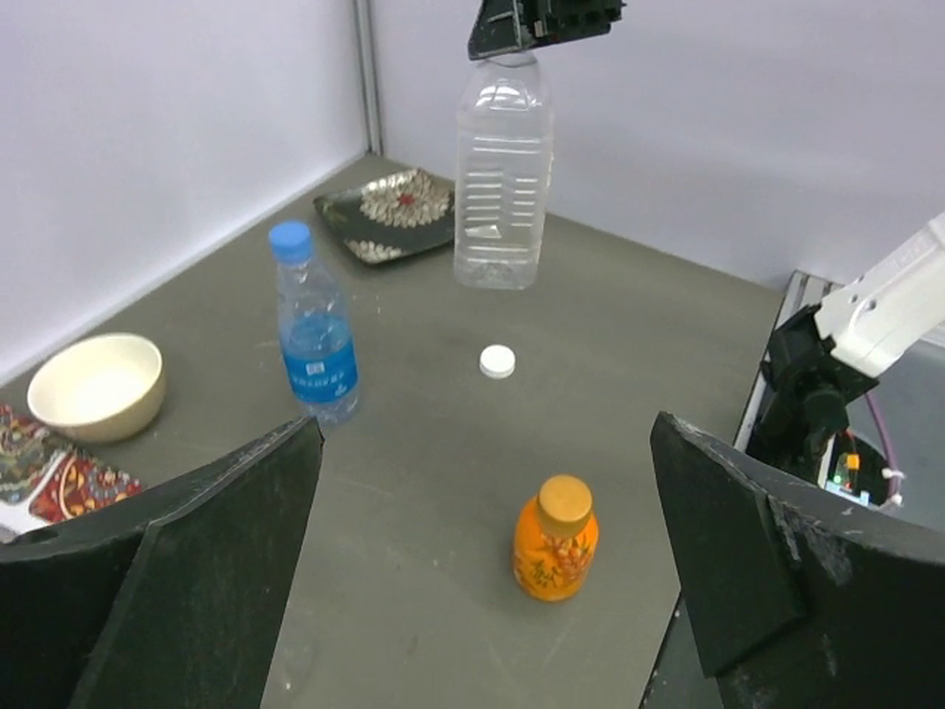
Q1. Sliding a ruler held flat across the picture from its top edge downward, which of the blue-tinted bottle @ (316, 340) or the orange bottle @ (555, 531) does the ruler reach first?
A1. the blue-tinted bottle

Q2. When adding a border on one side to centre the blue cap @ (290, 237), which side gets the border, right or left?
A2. left

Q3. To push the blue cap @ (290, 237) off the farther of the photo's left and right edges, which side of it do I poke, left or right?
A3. left

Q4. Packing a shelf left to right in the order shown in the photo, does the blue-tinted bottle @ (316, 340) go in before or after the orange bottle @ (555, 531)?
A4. before

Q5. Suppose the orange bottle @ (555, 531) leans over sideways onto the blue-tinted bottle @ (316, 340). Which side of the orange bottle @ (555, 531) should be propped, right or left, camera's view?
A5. left

